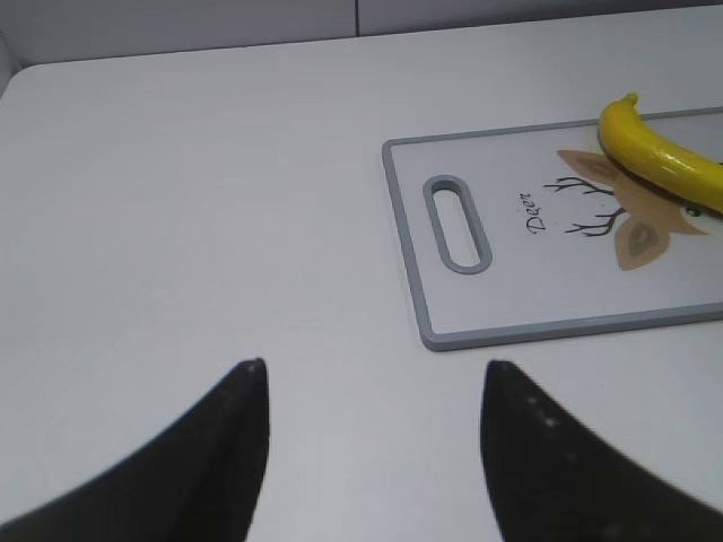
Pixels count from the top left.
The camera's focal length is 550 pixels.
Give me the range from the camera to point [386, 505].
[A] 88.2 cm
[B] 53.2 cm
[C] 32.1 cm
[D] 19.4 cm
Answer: C
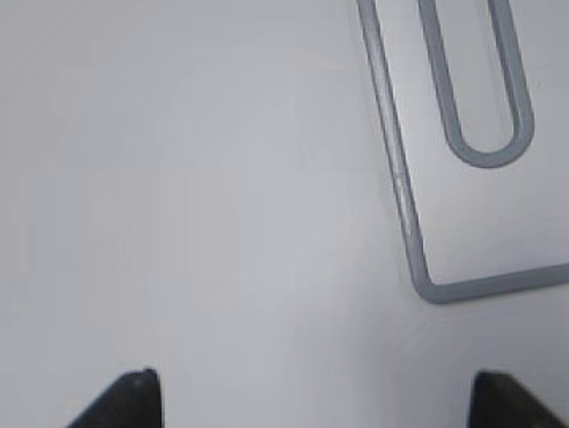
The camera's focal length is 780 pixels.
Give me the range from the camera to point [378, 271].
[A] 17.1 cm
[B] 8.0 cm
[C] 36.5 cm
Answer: C
